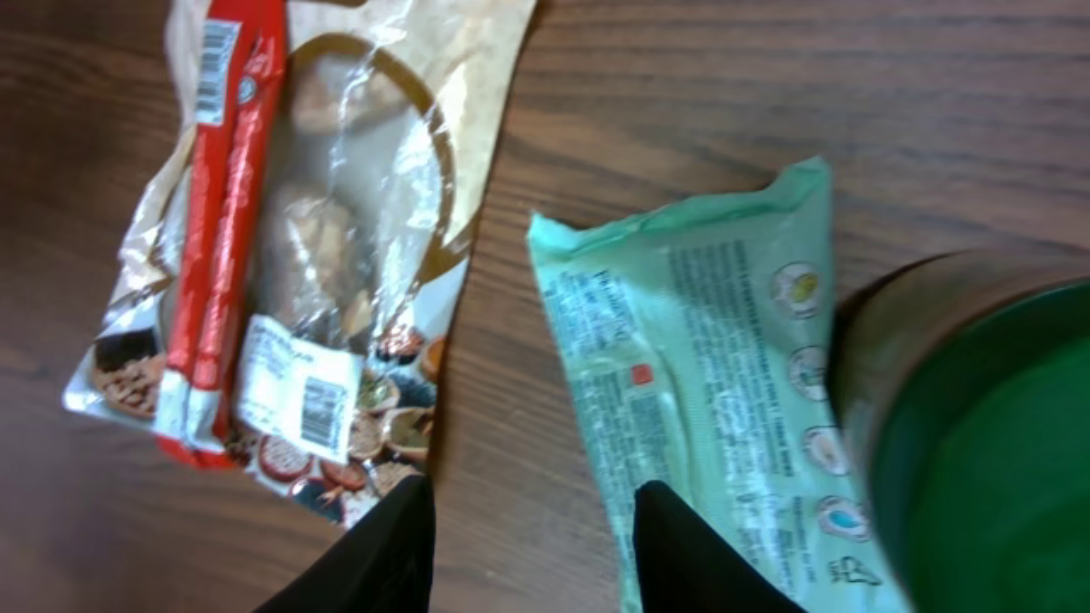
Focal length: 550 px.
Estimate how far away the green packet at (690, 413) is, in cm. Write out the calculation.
Real size ≈ 6.3 cm
Edge pixels: (581, 433), (824, 390)
Size in pixels = √((824 - 581)² + (433 - 390)²) = 247 px
Distance from the camera = focal length · real size / size in pixels = 550 · 6.3 / 247 = 14.0 cm
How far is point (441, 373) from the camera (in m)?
0.20
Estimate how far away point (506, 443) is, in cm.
19.0
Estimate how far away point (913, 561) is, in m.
0.08
